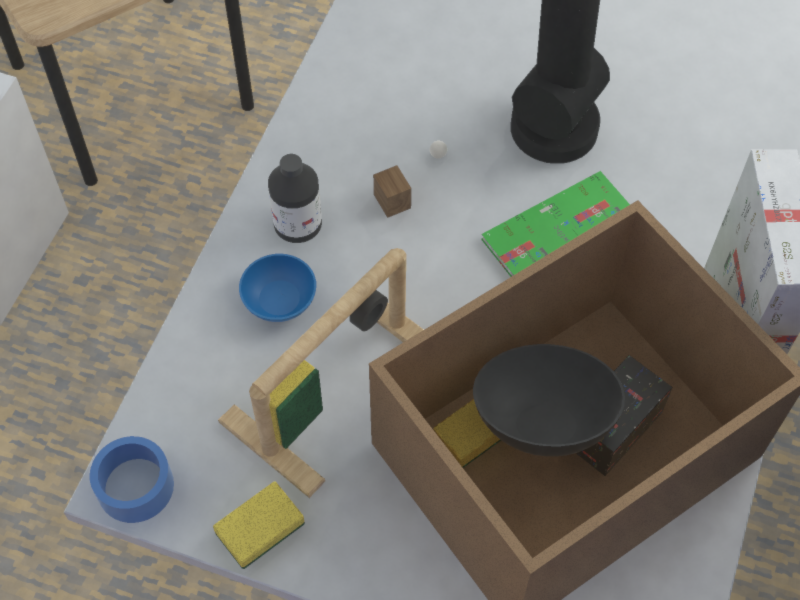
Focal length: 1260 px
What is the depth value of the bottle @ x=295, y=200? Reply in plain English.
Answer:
The camera sees the bottle @ x=295, y=200 at a depth of 1.69 m.
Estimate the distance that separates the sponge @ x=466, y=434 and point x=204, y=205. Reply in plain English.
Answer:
The vector from the sponge @ x=466, y=434 to point x=204, y=205 has a length of 1.23 m.
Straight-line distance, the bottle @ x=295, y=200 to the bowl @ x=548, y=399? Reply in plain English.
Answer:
In the real scene, the bottle @ x=295, y=200 and the bowl @ x=548, y=399 are separated by 0.43 m, point to point.
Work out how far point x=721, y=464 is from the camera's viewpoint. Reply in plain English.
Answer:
From the lens, point x=721, y=464 is about 1.49 m away.
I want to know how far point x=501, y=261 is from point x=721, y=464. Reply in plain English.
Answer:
The 3D distance between point x=501, y=261 and point x=721, y=464 comes to 0.44 m.
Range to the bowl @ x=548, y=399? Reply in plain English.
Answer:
Seen from the camera, the bowl @ x=548, y=399 lies at a depth of 1.58 m.
